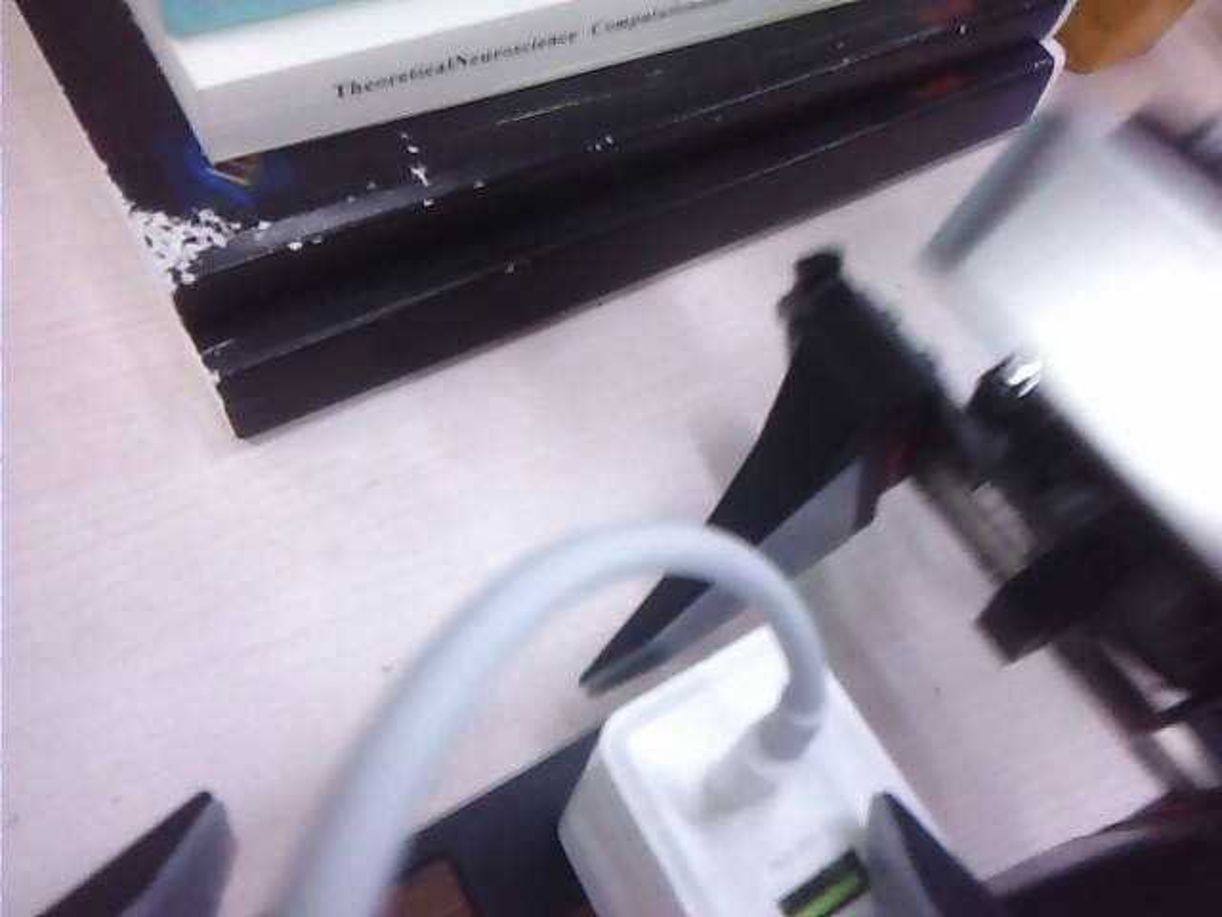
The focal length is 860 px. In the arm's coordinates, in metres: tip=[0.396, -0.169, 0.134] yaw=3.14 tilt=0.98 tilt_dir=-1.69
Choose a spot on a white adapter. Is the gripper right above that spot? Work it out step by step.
White adapter: at (655, 849)
Going straight down, the gripper lands at: (504, 842)
Offset right in the picture ≈ 0.015 m
Offset up in the picture ≈ -0.003 m
Picture right, in the arm's axes = (cos(yaw), sin(yaw)) = (cos(3.14), sin(3.14)) = (-1.000, 0.002)
Picture up, in the arm's axes = (-sin(yaw), cos(yaw)) = (-0.002, -1.000)
Move = offset right × picture right + offset up × picture up = 0.015 × (-1.000, 0.002) + (-0.003) × (-0.002, -1.000) = (-0.015, 0.003) m
New position = tip + move = (0.396, -0.169) + (-0.015, 0.003) = (0.381, -0.166) m
Distance to move = √((-0.015)² + 0.003²) = 0.015 m
Lined up (within 0.02 m)? 0.015 < 0.02, so yes
